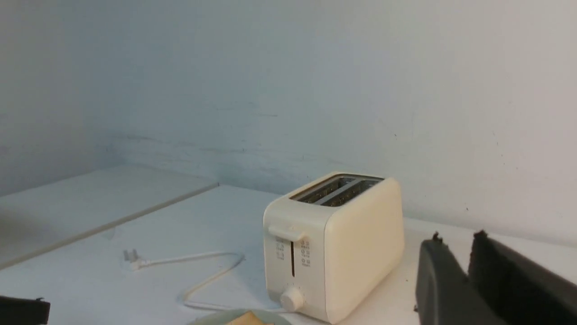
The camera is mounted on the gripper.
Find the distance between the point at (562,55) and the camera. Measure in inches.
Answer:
26.4 in.
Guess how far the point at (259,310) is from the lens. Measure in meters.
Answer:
0.600 m.
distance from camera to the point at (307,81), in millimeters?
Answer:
1009 mm.
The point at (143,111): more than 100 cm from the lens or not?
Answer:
Yep.
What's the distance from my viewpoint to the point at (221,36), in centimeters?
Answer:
114.8 cm.
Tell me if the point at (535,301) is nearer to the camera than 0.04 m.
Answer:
Nope.
